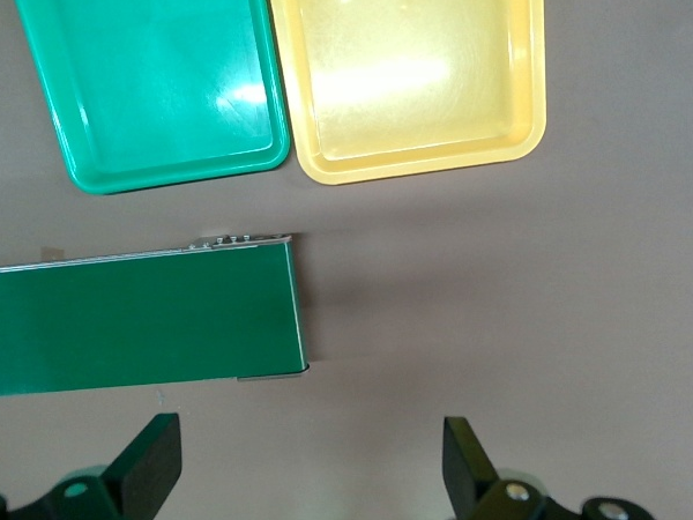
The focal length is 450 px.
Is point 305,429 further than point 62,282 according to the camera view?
Yes

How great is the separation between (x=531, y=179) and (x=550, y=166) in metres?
0.024

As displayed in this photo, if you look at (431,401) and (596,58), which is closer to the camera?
(596,58)

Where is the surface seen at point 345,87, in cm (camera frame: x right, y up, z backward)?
(-0.1, 18.8, -48.9)

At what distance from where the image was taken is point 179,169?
19.84 inches

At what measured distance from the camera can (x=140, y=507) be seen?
120 mm

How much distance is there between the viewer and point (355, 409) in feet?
1.954

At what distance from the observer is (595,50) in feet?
1.554

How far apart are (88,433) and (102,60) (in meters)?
0.488

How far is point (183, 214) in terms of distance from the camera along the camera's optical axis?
0.532 m

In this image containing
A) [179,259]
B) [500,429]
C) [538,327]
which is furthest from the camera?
[500,429]

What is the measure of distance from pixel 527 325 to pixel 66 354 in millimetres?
549

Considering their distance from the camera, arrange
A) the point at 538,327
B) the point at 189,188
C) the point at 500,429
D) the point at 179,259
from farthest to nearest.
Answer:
1. the point at 500,429
2. the point at 538,327
3. the point at 189,188
4. the point at 179,259

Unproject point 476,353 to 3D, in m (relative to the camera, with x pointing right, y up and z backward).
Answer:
(0.166, -0.119, -0.569)

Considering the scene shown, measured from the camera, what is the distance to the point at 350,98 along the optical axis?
49.2 centimetres

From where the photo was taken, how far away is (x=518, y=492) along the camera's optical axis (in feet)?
0.335

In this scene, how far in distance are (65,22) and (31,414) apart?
1.656ft

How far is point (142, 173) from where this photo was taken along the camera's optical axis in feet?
1.670

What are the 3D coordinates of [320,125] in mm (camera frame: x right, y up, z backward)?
(-29, 150, -500)

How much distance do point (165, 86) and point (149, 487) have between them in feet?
1.549

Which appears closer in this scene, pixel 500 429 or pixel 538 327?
pixel 538 327

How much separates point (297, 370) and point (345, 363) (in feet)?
0.298

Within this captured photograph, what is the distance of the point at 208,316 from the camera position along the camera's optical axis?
0.489 metres
